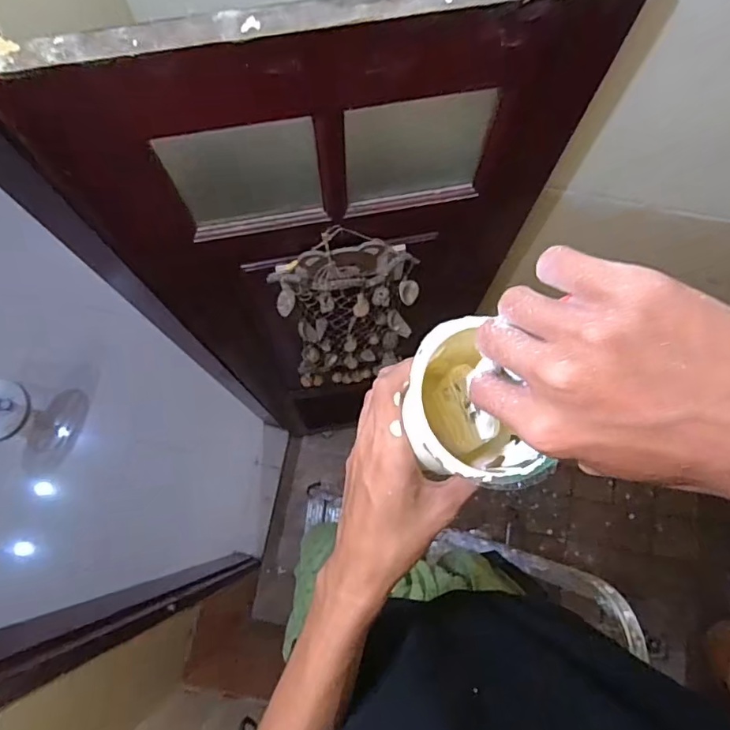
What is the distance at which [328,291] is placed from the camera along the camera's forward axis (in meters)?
0.957

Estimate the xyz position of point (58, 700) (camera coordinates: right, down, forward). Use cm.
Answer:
(-57.9, 63.4, 95.2)

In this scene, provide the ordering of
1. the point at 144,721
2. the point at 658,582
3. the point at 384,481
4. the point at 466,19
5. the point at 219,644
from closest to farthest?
1. the point at 384,481
2. the point at 466,19
3. the point at 144,721
4. the point at 219,644
5. the point at 658,582

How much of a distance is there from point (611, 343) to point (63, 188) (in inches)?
26.62

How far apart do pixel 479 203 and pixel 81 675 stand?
3.826 feet

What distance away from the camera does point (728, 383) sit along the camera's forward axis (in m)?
0.175

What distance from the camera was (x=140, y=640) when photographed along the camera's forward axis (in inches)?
46.77

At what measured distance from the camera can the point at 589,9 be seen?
0.521 m

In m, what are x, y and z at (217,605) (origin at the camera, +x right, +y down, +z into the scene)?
(-0.439, 0.718, 1.512)

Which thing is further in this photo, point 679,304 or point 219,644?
point 219,644

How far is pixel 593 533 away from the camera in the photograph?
2313 millimetres

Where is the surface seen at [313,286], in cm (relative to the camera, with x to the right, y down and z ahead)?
(-8.9, -13.4, 91.5)

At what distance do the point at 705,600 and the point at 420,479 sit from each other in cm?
249.5

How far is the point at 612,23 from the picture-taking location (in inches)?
21.15

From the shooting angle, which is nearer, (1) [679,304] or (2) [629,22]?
(1) [679,304]

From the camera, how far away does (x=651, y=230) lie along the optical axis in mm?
1143

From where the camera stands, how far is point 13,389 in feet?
7.634

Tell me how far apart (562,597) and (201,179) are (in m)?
0.795

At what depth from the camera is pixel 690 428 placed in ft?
0.588

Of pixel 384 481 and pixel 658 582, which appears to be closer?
pixel 384 481

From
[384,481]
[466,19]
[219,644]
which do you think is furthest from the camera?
[219,644]

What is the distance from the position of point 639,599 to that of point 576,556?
35.5 cm

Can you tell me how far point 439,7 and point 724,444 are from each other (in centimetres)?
47.4
